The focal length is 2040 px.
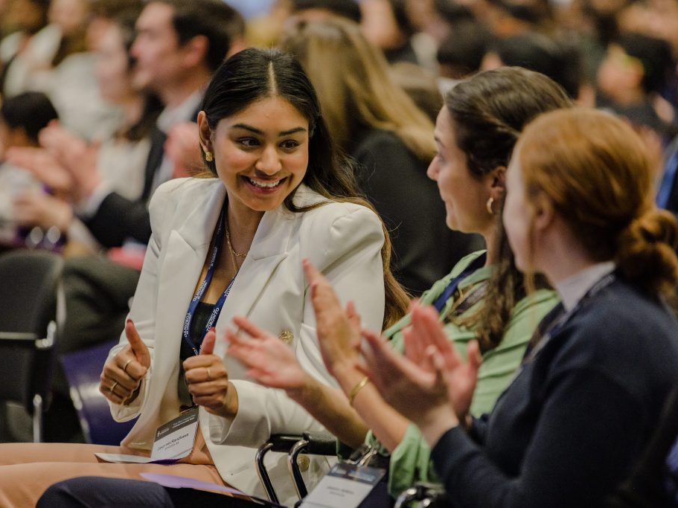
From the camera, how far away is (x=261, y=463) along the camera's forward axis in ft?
14.8

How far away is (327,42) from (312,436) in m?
3.02

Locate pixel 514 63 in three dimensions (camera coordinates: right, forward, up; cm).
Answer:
(79, 919, 86)

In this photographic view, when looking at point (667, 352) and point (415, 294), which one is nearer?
point (667, 352)

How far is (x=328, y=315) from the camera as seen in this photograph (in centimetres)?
367

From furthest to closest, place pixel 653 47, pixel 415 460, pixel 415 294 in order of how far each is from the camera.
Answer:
pixel 653 47 > pixel 415 294 > pixel 415 460

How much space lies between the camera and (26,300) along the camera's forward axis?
6.77 metres

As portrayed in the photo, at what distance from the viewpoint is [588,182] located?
3.16 metres

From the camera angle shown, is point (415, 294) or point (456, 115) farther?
point (415, 294)

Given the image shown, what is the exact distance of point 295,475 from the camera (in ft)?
14.8

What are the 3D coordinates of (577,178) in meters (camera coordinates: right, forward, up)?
(0.37, 3.16, 0.12)

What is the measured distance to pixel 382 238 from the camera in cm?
488

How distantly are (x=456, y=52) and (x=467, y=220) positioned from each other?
7.13 meters

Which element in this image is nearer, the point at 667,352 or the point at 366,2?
the point at 667,352

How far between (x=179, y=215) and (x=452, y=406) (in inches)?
83.5

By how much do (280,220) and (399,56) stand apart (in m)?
10.1

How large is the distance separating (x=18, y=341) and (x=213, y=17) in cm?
340

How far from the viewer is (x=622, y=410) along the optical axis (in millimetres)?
2987

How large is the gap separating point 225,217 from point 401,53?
32.3 feet

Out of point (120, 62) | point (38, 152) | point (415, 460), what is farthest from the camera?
point (120, 62)

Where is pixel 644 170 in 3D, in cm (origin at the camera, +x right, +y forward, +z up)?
(49, 324, 13)

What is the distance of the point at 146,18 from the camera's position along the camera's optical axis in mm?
9681

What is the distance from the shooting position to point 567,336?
317 cm
